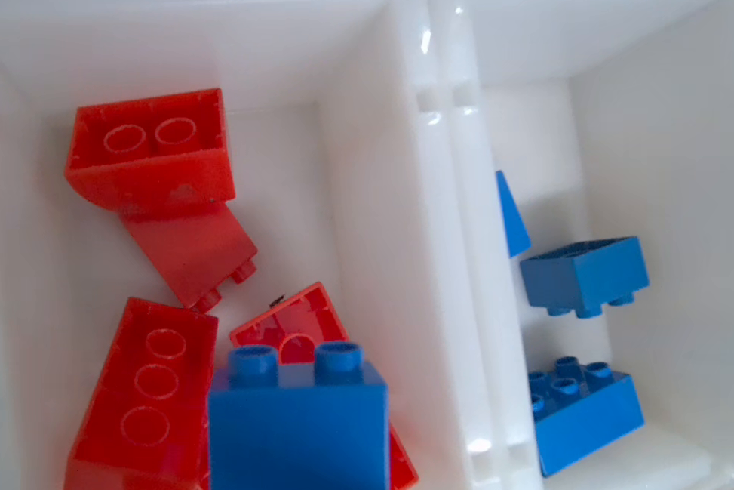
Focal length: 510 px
(1) Suppose one were moved onto the camera's line of sight to the other, both keeping their distances. Which of the red lego at (139,448) or the blue brick at (296,420) would be blocked?
Solution: The red lego
(2) For the blue brick at (296,420) to have a larger x coordinate than the red oblong plastic brick at (149,146), which way must the x-axis increase across the image: left or right?
Solution: Right
(3) Would the lens need a shorter focus distance for the red lego at (139,448) than for the blue brick at (296,420)?
Solution: No
(4) After the red lego at (139,448) and the blue brick at (296,420) trade places, the blue brick at (296,420) ends up on which side of where it started in the image, left or right?
Solution: Left
(5) Compared with the spot now at the image centre, does the red lego at (139,448) slip out of the picture later or earlier when the camera turns right?
Solution: Earlier
